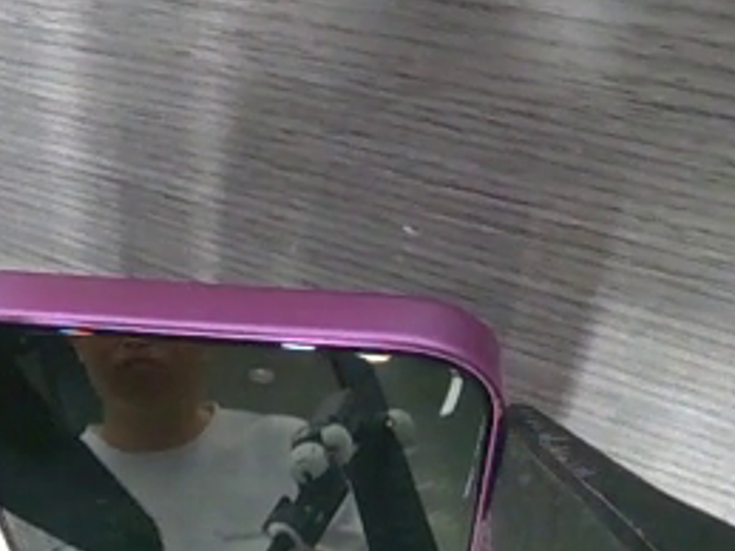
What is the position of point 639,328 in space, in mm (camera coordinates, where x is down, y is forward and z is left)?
(8, 170, -40)

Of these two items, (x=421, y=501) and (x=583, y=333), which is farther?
(x=583, y=333)

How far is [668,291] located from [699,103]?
0.092ft

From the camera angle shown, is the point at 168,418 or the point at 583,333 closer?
the point at 168,418

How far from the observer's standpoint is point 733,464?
17.2cm

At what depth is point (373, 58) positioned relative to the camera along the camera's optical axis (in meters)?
0.171

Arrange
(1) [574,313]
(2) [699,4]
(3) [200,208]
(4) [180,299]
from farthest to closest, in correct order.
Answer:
(3) [200,208] → (1) [574,313] → (2) [699,4] → (4) [180,299]

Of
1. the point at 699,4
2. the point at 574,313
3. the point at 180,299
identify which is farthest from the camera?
the point at 574,313

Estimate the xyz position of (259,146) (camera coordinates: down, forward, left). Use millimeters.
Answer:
(-22, 186, 18)

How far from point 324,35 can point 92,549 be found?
0.085 metres

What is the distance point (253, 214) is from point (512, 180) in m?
0.047

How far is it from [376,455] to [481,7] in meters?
0.066

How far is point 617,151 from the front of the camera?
160 millimetres

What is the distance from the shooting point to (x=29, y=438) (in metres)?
0.138

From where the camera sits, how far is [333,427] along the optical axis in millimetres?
133

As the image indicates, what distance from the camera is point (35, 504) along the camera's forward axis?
0.149 metres

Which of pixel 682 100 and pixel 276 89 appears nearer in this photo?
pixel 682 100

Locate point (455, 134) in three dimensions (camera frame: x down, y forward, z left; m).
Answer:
(-0.021, 0.170, -0.013)

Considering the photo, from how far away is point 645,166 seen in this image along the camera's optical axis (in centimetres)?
15.9

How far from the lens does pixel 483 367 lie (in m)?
0.127

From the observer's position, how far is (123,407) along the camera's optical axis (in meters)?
0.133

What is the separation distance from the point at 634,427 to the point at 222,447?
0.071 metres

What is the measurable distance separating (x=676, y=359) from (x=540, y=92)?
0.044 meters
